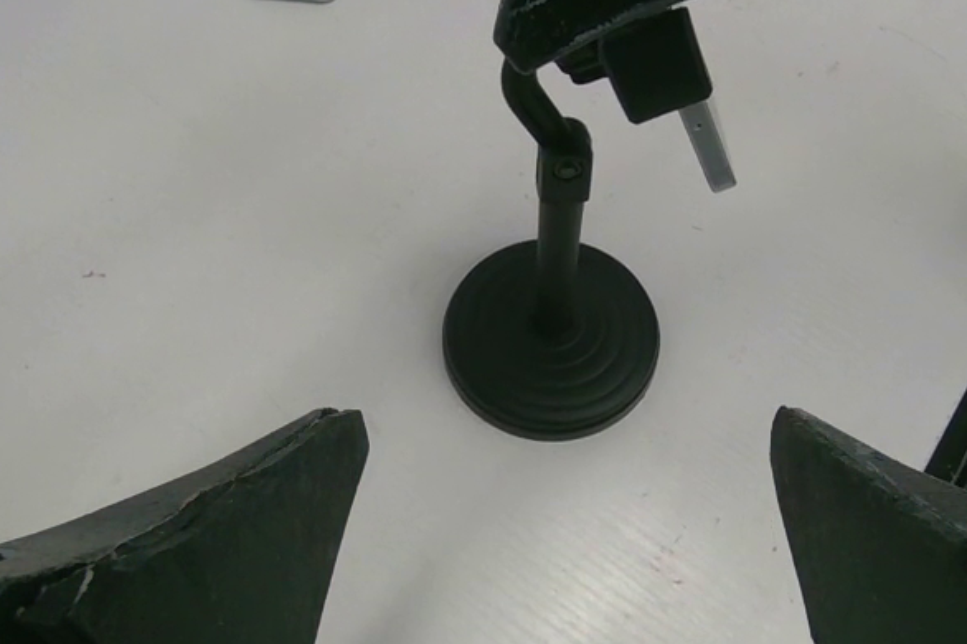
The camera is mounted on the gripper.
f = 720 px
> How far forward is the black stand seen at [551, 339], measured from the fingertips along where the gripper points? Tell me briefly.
6 inches more.
